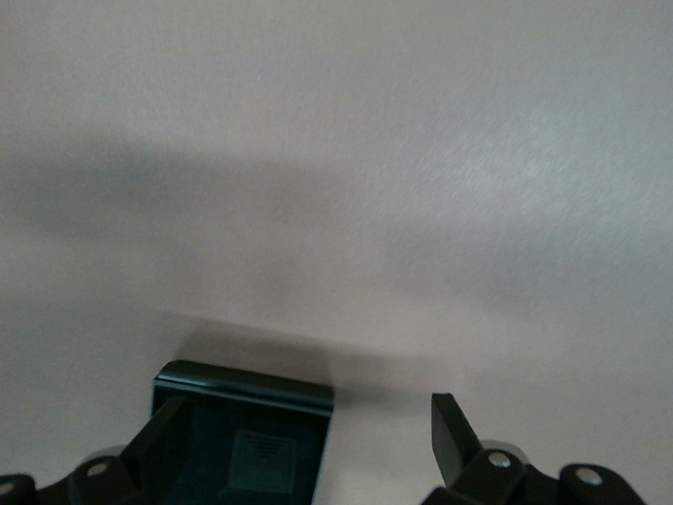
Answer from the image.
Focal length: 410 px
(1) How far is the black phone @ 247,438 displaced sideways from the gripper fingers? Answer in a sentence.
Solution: The lateral shift required before the jaws line up with the black phone @ 247,438 is 1.0 in to the left.
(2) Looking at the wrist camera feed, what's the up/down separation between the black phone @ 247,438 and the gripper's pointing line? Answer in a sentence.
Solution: On the wrist cam picture, the black phone @ 247,438 is away from where the fingers aim, vertically, by 0.5 in down.
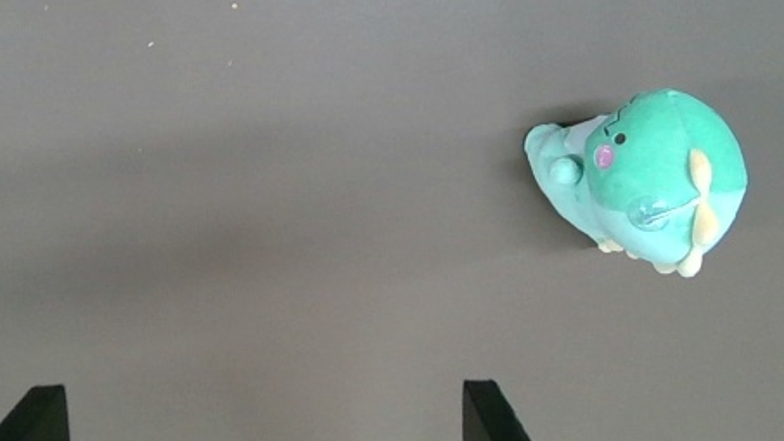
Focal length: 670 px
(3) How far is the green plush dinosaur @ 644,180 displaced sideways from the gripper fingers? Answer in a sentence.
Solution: The lateral shift required before the jaws line up with the green plush dinosaur @ 644,180 is 9.5 in to the right.
